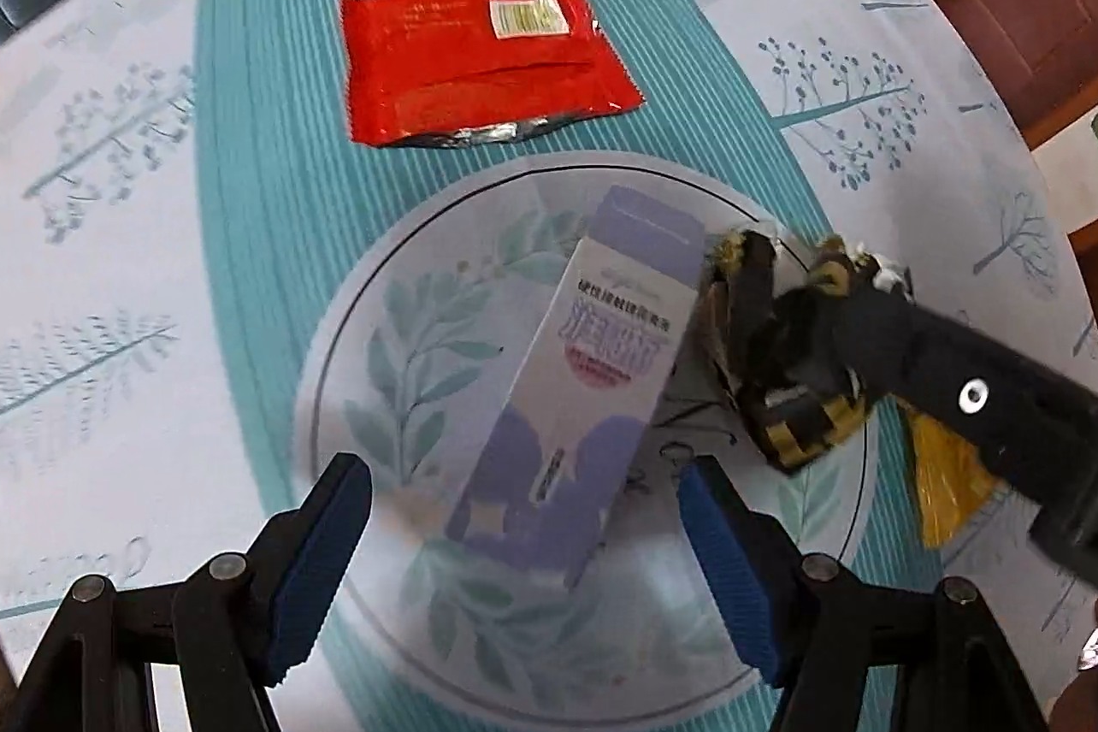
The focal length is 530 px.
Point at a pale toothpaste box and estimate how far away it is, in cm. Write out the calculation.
Position in the image: (552, 465)
Endpoints: (525, 357), (652, 415)
Apparent span = sqrt((652 - 525)**2 + (415 - 357)**2) = 140 px
Actual span ~ 3.3 cm
Depth = focal length * actual span / apparent span = 530 * 3.3 / 140 = 12.5 cm
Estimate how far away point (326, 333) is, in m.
0.15
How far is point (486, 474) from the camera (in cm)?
11.5
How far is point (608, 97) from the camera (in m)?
0.18
